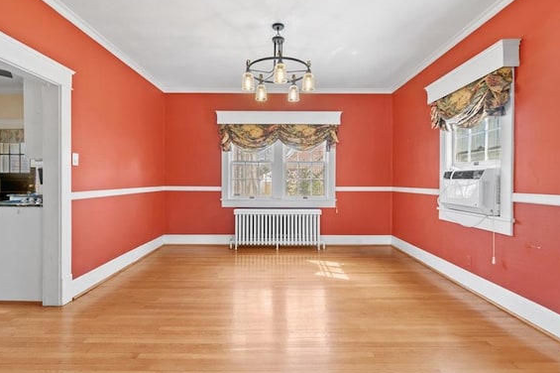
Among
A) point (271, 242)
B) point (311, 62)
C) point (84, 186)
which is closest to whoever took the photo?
point (84, 186)

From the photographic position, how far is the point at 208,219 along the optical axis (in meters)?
5.59

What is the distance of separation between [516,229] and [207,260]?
12.1 feet

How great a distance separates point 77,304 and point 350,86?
4.81m

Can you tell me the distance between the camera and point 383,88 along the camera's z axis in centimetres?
545

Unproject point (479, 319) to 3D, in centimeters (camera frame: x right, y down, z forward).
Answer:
(169, 113, 269)

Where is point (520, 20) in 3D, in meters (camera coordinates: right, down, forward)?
(2.04, -1.41, 2.64)

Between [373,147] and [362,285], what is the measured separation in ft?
9.21

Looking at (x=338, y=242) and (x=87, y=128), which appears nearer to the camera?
(x=87, y=128)

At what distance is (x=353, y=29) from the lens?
3294 mm

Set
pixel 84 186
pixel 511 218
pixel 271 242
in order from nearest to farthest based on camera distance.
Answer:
pixel 511 218, pixel 84 186, pixel 271 242

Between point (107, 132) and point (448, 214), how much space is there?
413 cm

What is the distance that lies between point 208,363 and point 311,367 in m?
0.67

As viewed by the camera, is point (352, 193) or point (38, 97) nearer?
point (38, 97)

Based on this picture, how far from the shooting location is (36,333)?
8.02ft

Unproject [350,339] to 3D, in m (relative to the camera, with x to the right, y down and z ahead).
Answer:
(0.53, 1.14, 2.36)

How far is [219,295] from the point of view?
3.25 metres

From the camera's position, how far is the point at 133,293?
3.30m

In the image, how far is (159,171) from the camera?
5.34 m

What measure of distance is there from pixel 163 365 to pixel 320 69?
13.1ft

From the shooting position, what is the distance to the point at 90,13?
3.00m

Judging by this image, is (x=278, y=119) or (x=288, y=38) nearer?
(x=288, y=38)

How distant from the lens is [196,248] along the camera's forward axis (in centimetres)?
530
